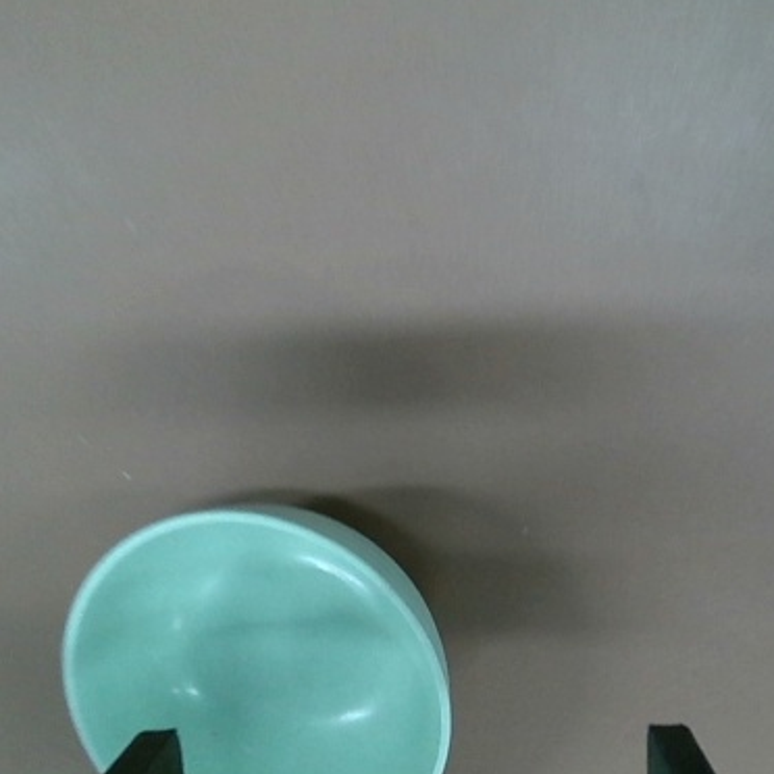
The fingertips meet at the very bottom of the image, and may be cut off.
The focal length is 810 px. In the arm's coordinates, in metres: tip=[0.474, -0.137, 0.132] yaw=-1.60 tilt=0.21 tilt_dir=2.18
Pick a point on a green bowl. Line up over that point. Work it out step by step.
Green bowl: pixel (252, 629)
Where the gripper would land: (494, 532)
Offset right in the picture ≈ -0.091 m
Offset up in the picture ≈ -0.040 m
Picture right, in the arm's axes = (cos(yaw), sin(yaw)) = (cos(-1.60), sin(-1.60)) = (-0.029, -1.000)
Picture up, in the arm's axes = (-sin(yaw), cos(yaw)) = (1.000, -0.029)
Move = offset right * picture right + offset up * picture up = -0.091 * (-0.029, -1.000) + (-0.040) * (1.000, -0.029) = (-0.037, 0.092) m
Target = tip + move = (0.474, -0.137) + (-0.037, 0.092) = (0.437, -0.045) m
Length of the move = sqrt((-0.037)^2 + 0.092^2) = 0.099 m
Lined up to begin with (within 0.02 m)? 0.099 >= 0.02, so no
